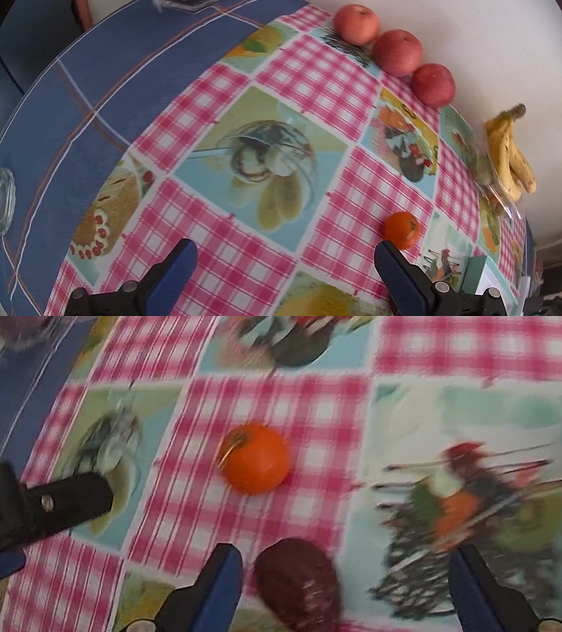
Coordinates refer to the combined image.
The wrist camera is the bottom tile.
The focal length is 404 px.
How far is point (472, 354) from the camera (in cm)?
19.7
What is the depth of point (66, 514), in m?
0.12
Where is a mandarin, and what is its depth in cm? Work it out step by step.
Position in the image: (256, 457)
Endpoints: (218, 469), (289, 448)
Apparent size = sqrt((289 - 218)**2 + (469 - 448)**2) = 74 px
Actual size ~ 3.4 cm
Distance from the camera = focal length * actual size / apparent size = 404 * 3.4 / 74 = 18.6 cm
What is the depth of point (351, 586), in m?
0.16
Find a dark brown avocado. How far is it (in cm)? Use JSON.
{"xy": [299, 597], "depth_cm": 14.2}
